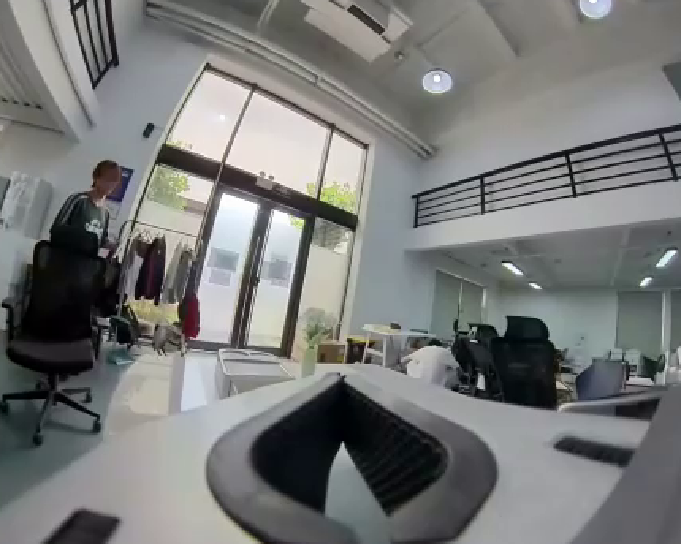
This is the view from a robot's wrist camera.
**What's the range from the camera to the spot at <409, 293> in meters? Answer in JSON.**
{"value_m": 5.3}

**Need depth of the spot at <357, 329> from the camera. Measure in meters. Answer in JSON.**
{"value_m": 4.4}

**How distant is the spot at <510, 184> from the spot at <317, 192> in meters? Answer in JSON.**
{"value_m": 3.6}

